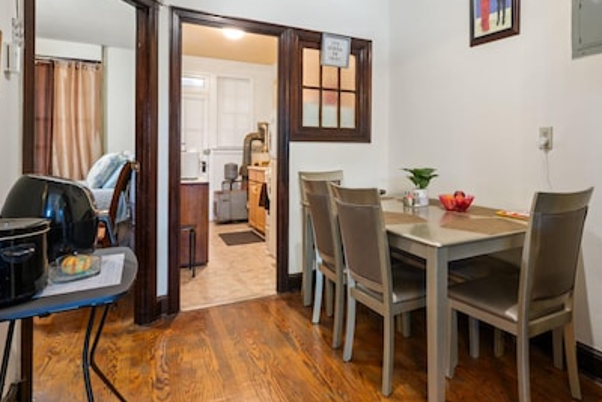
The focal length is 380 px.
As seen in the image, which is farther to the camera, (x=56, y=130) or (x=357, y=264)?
(x=56, y=130)

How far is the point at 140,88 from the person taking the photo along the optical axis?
2.57 meters

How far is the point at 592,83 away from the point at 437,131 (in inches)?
46.1

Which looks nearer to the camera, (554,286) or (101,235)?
(554,286)

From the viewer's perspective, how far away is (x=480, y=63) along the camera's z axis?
2.22 m

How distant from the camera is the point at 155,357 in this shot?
7.61 feet

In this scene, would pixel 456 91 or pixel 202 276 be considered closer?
pixel 456 91

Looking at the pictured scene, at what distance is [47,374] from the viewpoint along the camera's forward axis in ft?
7.37

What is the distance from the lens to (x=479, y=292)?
5.49 feet

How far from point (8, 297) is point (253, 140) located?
5014mm

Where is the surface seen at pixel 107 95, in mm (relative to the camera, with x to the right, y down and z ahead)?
(-2410, -1398, 5286)

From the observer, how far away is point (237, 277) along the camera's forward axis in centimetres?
351

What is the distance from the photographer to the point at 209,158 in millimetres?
6110

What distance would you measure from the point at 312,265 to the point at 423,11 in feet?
7.01

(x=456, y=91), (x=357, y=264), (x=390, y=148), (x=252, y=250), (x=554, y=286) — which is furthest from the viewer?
(x=252, y=250)

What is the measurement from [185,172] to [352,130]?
2.13 meters

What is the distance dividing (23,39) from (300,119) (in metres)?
1.73

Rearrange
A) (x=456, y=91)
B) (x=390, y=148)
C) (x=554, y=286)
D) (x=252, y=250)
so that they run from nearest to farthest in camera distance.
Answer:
(x=554, y=286)
(x=456, y=91)
(x=390, y=148)
(x=252, y=250)

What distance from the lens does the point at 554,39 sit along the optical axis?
1738 millimetres

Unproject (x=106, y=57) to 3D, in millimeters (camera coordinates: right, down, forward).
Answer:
(-2411, -1861, 5184)

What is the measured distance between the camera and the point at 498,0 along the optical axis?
6.63 ft

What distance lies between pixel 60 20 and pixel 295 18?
2732 mm

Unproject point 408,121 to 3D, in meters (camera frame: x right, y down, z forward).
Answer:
(0.92, -0.67, 3.02)
